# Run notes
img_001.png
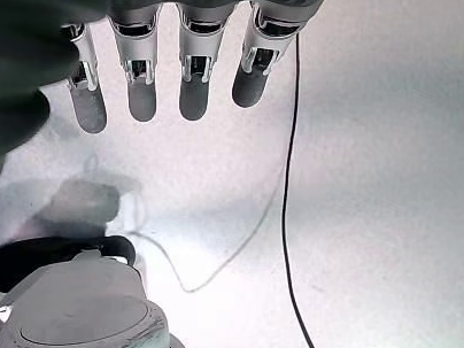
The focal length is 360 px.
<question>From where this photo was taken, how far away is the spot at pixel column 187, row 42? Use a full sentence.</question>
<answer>Seen from the camera, the spot at pixel column 187, row 42 lies at a depth of 148 mm.</answer>
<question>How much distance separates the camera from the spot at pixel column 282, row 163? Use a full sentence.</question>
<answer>The spot at pixel column 282, row 163 lies at roughly 613 mm from the camera.</answer>
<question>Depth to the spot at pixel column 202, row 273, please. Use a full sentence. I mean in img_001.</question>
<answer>The spot at pixel column 202, row 273 is at a depth of 564 mm.</answer>
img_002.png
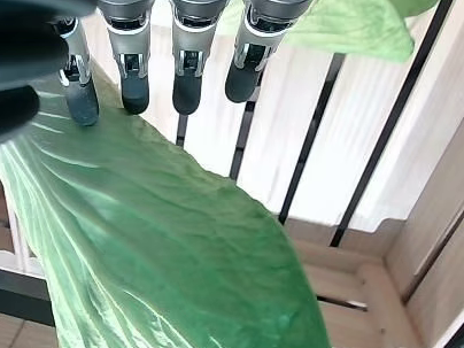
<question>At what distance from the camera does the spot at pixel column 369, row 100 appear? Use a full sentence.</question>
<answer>In camera coordinates, the spot at pixel column 369, row 100 has a depth of 457 mm.</answer>
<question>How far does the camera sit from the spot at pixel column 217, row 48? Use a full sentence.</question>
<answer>The spot at pixel column 217, row 48 sits 427 mm from the camera.</answer>
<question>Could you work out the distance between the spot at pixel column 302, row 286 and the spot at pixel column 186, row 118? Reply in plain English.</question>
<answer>Straight-line distance, the spot at pixel column 302, row 286 to the spot at pixel column 186, row 118: 343 mm.</answer>
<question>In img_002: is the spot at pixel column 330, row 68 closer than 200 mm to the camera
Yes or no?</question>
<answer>No</answer>
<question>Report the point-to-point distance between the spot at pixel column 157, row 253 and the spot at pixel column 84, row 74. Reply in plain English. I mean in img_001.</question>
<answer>Straight-line distance, the spot at pixel column 157, row 253 to the spot at pixel column 84, row 74: 447 mm.</answer>
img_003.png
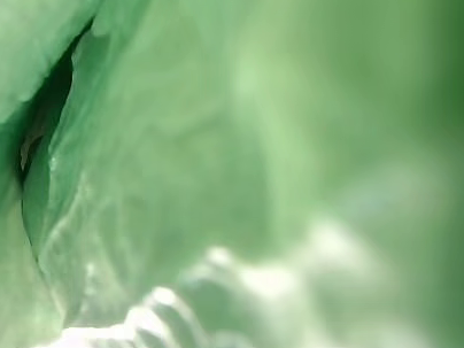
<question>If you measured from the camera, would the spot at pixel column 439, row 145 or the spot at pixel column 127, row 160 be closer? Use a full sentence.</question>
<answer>Of the two, the spot at pixel column 439, row 145 and the spot at pixel column 127, row 160, the one nearest the camera is the spot at pixel column 439, row 145.</answer>
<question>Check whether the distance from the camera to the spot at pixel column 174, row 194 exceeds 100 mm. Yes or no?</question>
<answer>No</answer>
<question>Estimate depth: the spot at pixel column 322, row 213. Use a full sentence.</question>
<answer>In this image, the depth of the spot at pixel column 322, row 213 is roughly 34 mm.</answer>
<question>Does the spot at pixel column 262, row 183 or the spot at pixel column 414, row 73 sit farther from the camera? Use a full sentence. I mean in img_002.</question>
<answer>Seen from the camera, of the spot at pixel column 262, row 183 and the spot at pixel column 414, row 73 the further one is the spot at pixel column 262, row 183.</answer>
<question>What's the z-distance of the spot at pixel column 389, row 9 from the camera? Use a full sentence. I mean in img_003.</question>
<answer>The spot at pixel column 389, row 9 has a depth from the camera of 30 mm.</answer>
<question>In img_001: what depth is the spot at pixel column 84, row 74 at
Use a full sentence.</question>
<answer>The camera is separated from the spot at pixel column 84, row 74 by 131 mm.</answer>
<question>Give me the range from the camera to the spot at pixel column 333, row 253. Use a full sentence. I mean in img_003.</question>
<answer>The spot at pixel column 333, row 253 lies at roughly 34 mm from the camera.</answer>
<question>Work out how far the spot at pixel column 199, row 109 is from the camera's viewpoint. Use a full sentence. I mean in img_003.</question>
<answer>The camera is separated from the spot at pixel column 199, row 109 by 45 mm.</answer>
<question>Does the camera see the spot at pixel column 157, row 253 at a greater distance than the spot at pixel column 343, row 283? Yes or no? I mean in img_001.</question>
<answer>No</answer>
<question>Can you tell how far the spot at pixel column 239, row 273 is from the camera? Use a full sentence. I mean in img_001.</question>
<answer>The distance from the camera to the spot at pixel column 239, row 273 is 583 mm.</answer>
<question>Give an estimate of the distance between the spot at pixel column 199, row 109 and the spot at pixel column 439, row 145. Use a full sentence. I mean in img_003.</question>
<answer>Measured in 3D, the distance from the spot at pixel column 199, row 109 to the spot at pixel column 439, row 145 is 25 mm.</answer>
